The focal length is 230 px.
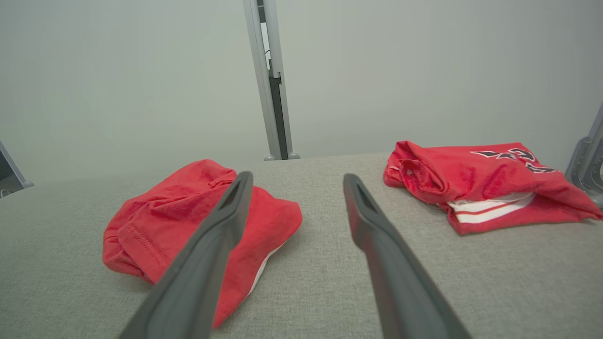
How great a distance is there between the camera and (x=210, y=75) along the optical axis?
0.670 meters

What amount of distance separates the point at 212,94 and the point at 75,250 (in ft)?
1.745

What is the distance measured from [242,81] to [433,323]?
2.346ft

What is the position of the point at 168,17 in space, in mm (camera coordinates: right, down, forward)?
(-354, -402, 606)

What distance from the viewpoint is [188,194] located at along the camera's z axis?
243 millimetres

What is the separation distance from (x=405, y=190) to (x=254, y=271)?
0.224 m

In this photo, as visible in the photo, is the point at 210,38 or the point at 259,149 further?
the point at 259,149

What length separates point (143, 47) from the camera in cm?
64.0

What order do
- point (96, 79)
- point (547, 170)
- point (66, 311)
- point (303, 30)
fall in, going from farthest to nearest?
1. point (96, 79)
2. point (303, 30)
3. point (547, 170)
4. point (66, 311)

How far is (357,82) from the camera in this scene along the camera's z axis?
670 mm

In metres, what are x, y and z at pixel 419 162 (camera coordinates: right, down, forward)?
(0.153, -0.006, 0.296)

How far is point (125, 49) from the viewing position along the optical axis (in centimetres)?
64.2

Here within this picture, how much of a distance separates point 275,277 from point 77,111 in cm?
92.0

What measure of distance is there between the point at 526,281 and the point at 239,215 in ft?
0.834

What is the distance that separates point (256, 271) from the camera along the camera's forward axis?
0.207 meters

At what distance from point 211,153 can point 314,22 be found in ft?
1.657

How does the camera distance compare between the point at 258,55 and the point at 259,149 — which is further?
the point at 259,149

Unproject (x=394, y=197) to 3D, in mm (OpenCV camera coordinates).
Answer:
(124, 41, 304)

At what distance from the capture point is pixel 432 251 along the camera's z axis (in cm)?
22.4

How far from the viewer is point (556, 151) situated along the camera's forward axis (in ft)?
2.352

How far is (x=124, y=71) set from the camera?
2.196ft

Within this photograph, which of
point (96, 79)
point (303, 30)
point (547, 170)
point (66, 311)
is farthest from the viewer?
point (96, 79)

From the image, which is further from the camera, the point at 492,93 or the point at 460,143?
the point at 460,143
